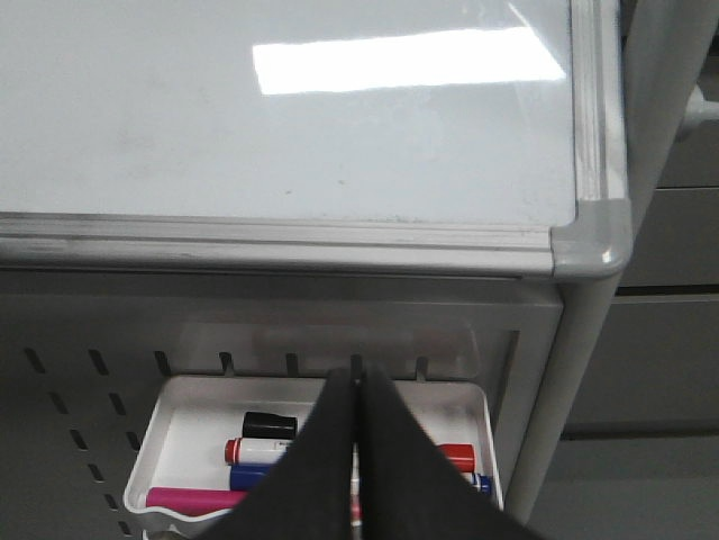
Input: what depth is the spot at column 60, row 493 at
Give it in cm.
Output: 44.1
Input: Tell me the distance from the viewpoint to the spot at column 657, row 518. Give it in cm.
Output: 100.9
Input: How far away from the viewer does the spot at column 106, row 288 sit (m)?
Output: 0.287
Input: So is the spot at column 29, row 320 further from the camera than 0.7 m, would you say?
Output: no
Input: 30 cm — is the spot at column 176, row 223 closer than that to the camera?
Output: yes
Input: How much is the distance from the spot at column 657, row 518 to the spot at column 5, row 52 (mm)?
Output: 1176
